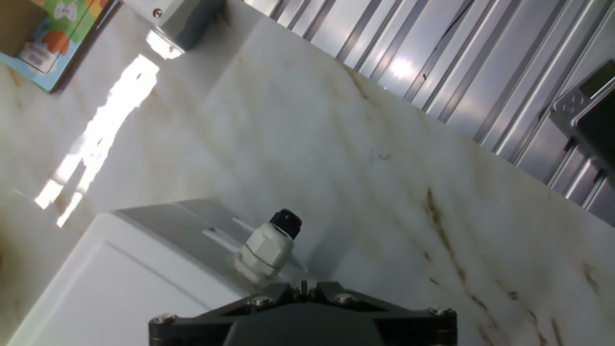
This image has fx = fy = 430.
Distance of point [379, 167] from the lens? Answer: 16.9 inches
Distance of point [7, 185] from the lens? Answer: 17.3 inches
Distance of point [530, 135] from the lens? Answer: 16.9 inches
